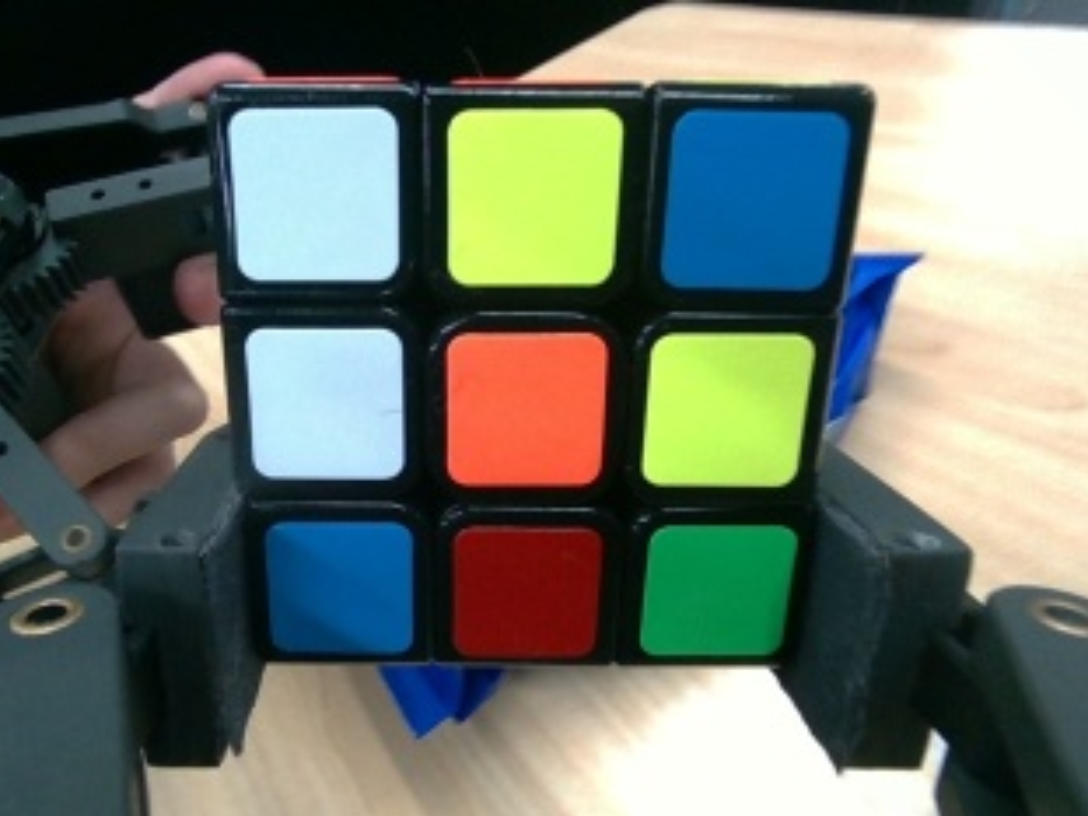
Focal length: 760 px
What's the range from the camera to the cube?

75 millimetres

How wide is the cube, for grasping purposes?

59 millimetres

